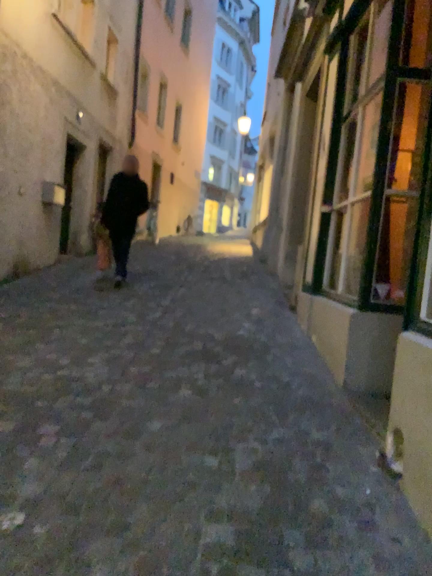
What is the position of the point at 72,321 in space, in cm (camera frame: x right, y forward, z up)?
(-131, 445, -37)

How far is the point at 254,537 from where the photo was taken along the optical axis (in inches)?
69.3

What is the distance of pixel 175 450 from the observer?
2361 mm

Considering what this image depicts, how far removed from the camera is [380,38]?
12.2ft

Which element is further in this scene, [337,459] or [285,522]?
[337,459]

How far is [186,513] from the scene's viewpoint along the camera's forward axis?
189cm

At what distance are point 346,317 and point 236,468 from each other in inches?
62.9

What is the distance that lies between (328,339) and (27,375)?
2.19 metres

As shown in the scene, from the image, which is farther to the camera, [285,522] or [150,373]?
[150,373]

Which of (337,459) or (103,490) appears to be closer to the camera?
(103,490)

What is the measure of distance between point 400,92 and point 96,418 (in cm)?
373

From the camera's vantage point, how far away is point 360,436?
8.45 ft

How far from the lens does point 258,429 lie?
2.62 metres

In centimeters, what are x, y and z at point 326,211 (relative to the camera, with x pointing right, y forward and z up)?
(101, 441, 64)

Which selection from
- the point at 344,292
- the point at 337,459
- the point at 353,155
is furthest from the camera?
the point at 353,155

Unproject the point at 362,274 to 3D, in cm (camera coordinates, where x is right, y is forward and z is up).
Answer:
(107, 352, 5)

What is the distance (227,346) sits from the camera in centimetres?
403

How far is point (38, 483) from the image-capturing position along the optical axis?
6.67ft

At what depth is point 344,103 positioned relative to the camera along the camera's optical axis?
165 inches

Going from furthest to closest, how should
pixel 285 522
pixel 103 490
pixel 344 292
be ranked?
pixel 344 292 → pixel 103 490 → pixel 285 522

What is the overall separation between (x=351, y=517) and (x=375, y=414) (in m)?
0.97

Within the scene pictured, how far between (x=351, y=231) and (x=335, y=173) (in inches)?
21.4

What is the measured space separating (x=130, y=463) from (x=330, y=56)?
4005 mm
